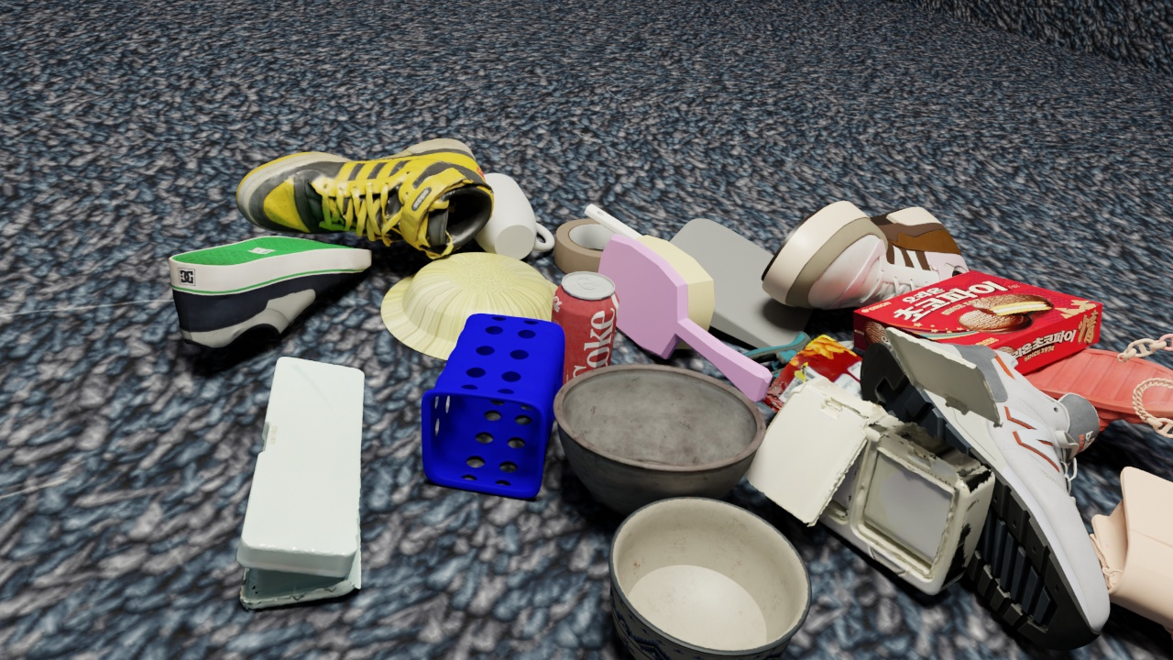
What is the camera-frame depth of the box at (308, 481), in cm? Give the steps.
Edges: (303, 359), (298, 602)
Physical size across the line of sight ≈ 16.3 cm
Size in pixels = √((303 − 298)² + (602 − 359)²) = 243 px
Focal length ≈ 840 px
Distance = focal length × physical size ÷ size in pixels = 840 × 16.3 ÷ 243 = 56.3 cm
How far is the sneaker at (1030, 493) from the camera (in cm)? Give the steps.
Edges: (896, 330), (1083, 646)
Physical size across the line of sight ≈ 25.0 cm
Size in pixels = √((1083 − 896)² + (646 − 330)²) = 367 px
Distance = focal length × physical size ÷ size in pixels = 840 × 25.0 ÷ 367 = 57.2 cm
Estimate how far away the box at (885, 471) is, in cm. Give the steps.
Edges: (772, 420), (975, 550)
Physical size across the line of sight ≈ 15.4 cm
Size in pixels = √((975 − 772)² + (550 − 420)²) = 241 px
Distance = focal length × physical size ÷ size in pixels = 840 × 15.4 ÷ 241 = 53.7 cm
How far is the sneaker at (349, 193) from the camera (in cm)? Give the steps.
Edges: (241, 213), (492, 188)
Physical size across the line of sight ≈ 24.1 cm
Size in pixels = √((492 − 241)² + (213 − 188)²) = 252 px
Distance = focal length × physical size ÷ size in pixels = 840 × 24.1 ÷ 252 = 80.3 cm
